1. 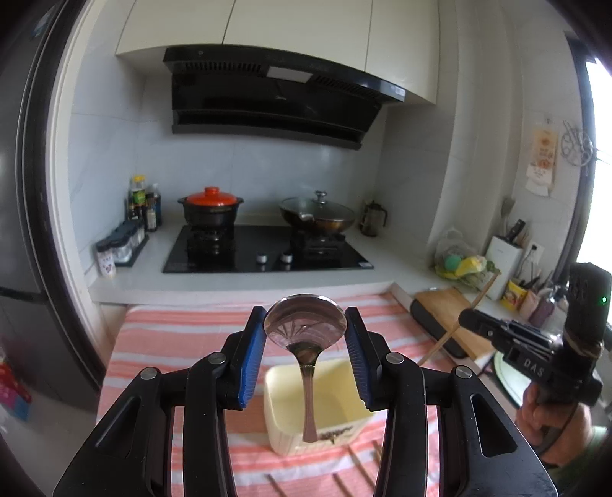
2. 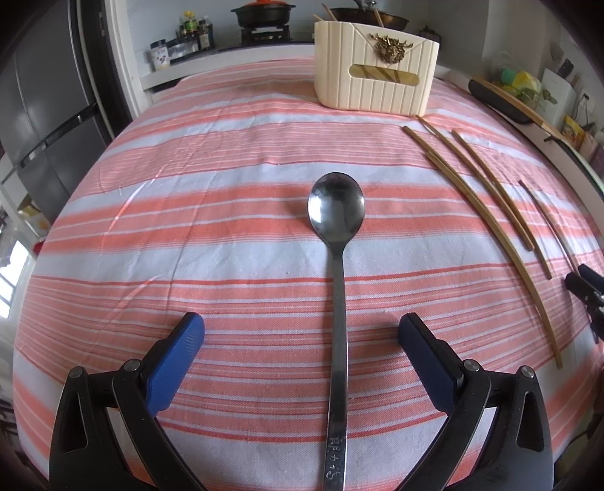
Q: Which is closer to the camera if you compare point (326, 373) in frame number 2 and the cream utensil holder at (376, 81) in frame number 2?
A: Point (326, 373) in frame number 2
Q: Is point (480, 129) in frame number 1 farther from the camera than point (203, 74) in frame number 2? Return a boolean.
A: True
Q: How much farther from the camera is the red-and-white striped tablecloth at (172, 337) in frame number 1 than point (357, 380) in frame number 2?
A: 40.1 centimeters
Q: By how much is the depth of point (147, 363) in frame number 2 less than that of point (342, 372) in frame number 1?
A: 31.9 centimeters
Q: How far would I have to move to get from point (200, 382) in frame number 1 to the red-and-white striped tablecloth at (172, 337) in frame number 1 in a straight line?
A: 54.7 centimeters
